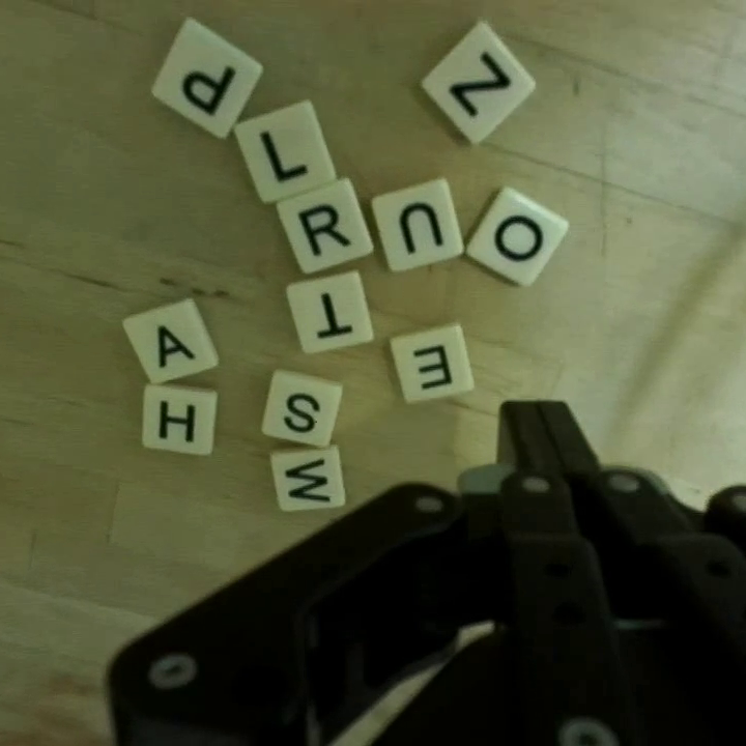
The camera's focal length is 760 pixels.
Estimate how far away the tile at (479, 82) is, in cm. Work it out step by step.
True size ≈ 1.9 cm
Edge pixels: (446, 114), (511, 52)
Apparent size = √((511 − 446)² + (114 − 52)²) = 90 px
Distance = focal length × true size ÷ apparent size = 760 × 1.9 ÷ 90 = 16.0 cm
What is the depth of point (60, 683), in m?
0.249
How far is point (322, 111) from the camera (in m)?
0.175
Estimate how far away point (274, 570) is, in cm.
10.4
